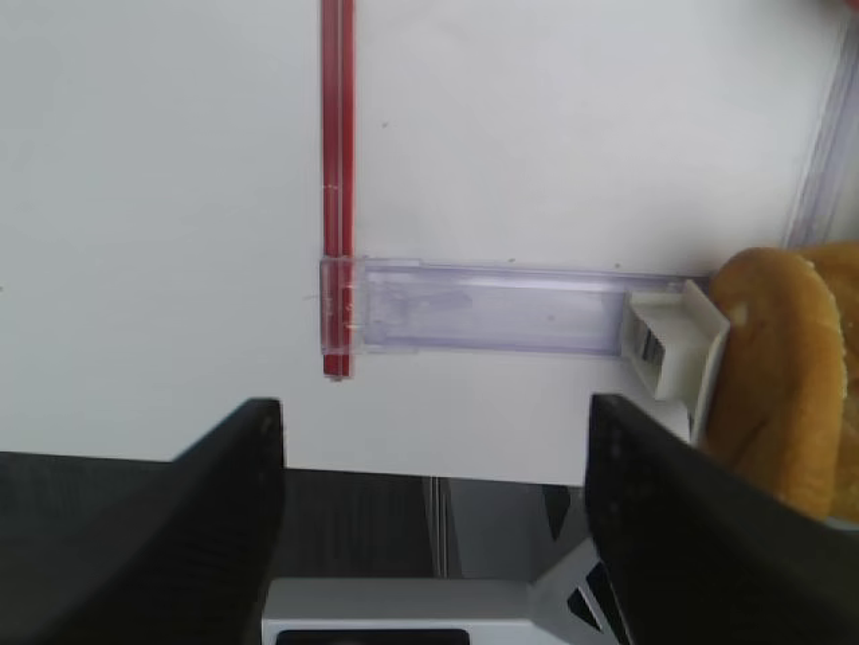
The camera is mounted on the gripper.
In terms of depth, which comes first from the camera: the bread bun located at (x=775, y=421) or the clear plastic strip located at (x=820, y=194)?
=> the bread bun
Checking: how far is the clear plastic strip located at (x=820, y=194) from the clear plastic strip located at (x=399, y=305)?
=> approximately 154 mm
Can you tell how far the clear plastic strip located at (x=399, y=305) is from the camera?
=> approximately 251 mm
